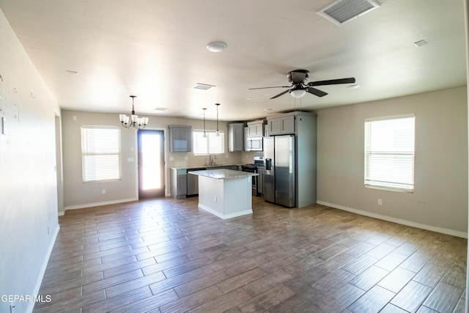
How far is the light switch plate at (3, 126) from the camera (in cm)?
166.5
